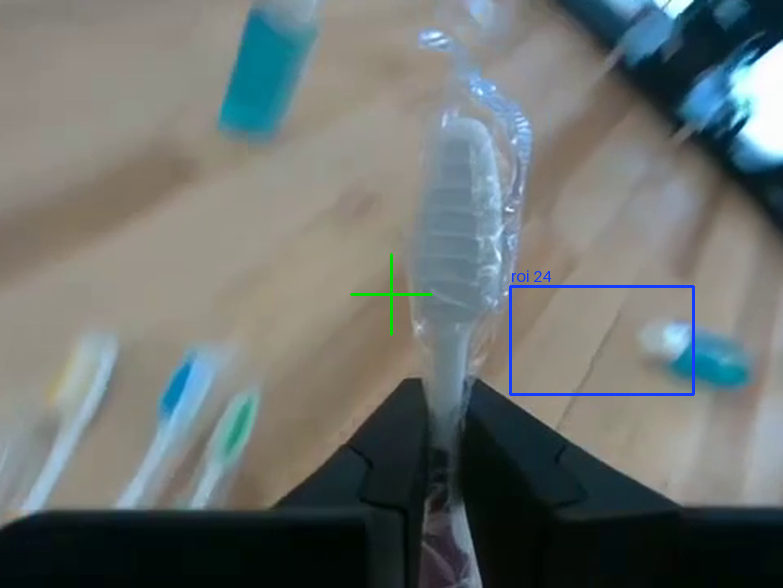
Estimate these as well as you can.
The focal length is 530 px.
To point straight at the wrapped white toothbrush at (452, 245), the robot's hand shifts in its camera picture up.
